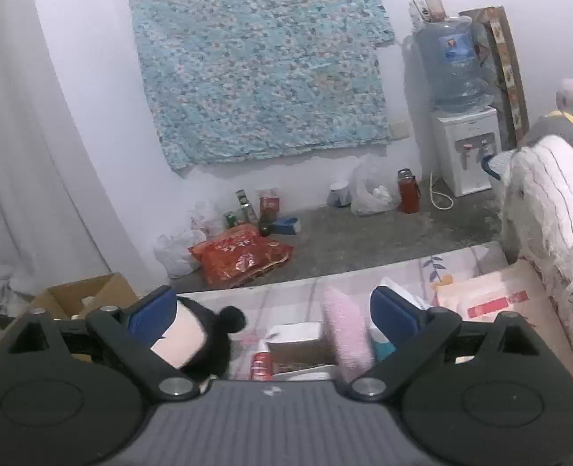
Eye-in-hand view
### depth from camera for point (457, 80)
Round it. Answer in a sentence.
That's 1.1 m.

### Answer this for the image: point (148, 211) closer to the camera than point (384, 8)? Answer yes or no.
No

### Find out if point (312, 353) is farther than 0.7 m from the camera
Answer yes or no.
No

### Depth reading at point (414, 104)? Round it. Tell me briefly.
Approximately 1.4 m.

